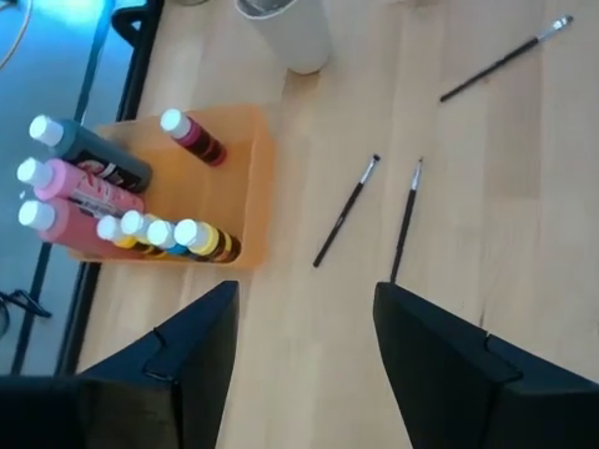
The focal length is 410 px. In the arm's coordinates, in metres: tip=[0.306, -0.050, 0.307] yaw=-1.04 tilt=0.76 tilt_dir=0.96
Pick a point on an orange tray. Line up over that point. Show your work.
Orange tray: at (219, 195)
Spot straight below the gripper: (402, 346)
Gap right in the picture ≈ -0.205 m
Gap up in the picture ≈ 0.190 m
Picture right, in the arm's axes = (cos(yaw), sin(yaw)) = (cos(-1.04), sin(-1.04)) = (0.506, -0.862)
Picture up, in the arm's axes = (-sin(yaw), cos(yaw)) = (0.862, 0.506)
Move = gap right · picture right + gap up · picture up = -0.205 · (0.506, -0.862) + 0.190 · (0.862, 0.506) = (0.060, 0.273) m
Goal = tip + move = (0.306, -0.050) + (0.060, 0.273) = (0.366, 0.223) m
Length of the move = √(0.060² + 0.273²) = 0.280 m
Lined up already (within 0.02 m)? 0.280 ≥ 0.02, so no
